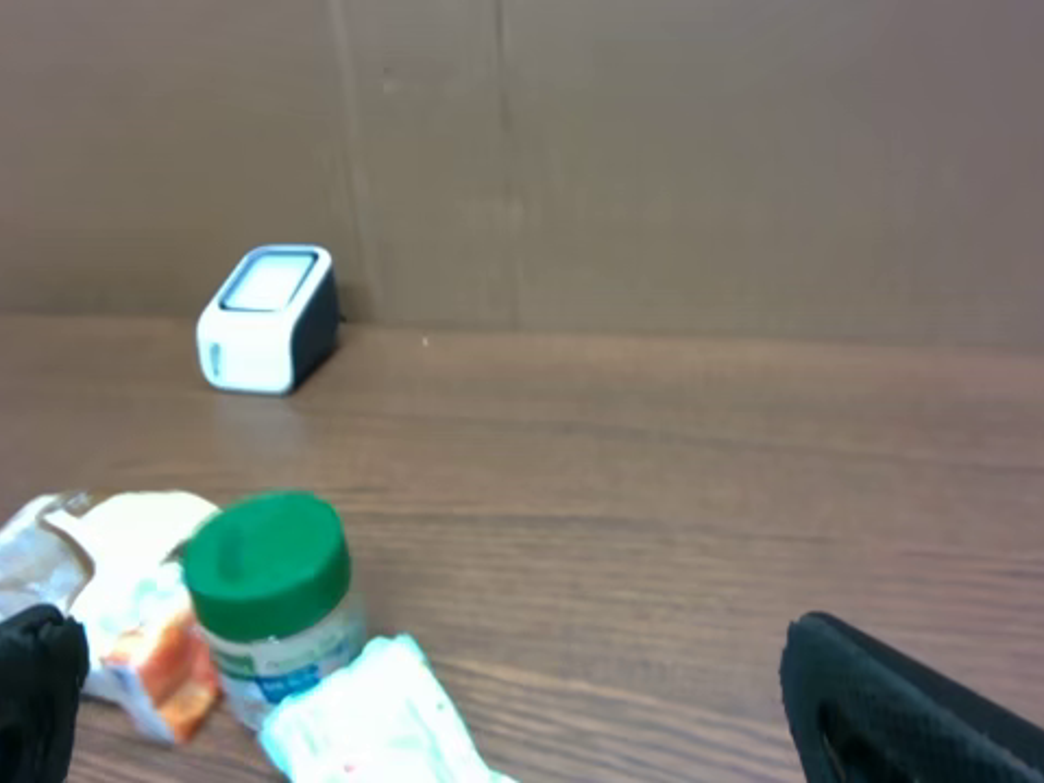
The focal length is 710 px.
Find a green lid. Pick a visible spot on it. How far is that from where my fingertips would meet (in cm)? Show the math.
Where the fingertips would meet: pixel (445, 647), depth ≈ 9.5 cm
Green lid: pixel (266, 561), depth ≈ 27.4 cm
Forward = object depth - fingertip depth = 27.4 - 9.5 = 17.9 cm
Right of the fingertips ≈ -7.0 cm
Down from the fingertips ≈ 3.3 cm
Total distance = √(forward² + right² + down²) = √(17.9² + (-7.0)² + 3.3²) = 19.5 cm
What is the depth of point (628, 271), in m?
0.61
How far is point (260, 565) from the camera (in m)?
0.27
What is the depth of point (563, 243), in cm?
61.3
